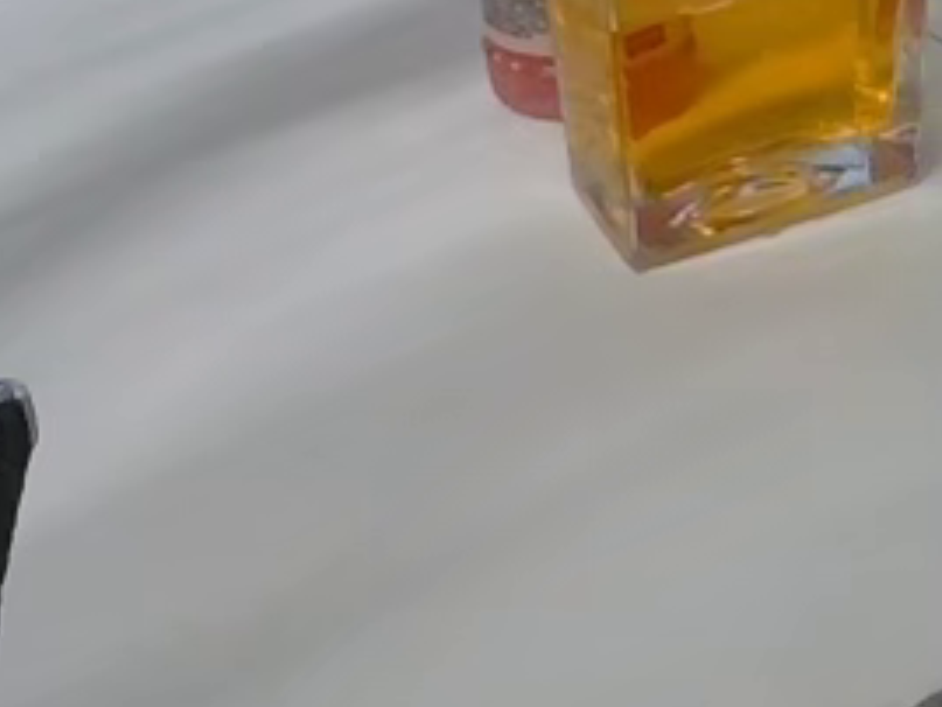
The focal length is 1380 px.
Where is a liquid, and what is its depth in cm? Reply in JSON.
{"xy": [737, 54], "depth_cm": 35.5}
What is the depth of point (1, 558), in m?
0.092
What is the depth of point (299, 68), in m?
0.511
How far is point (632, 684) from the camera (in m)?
0.283
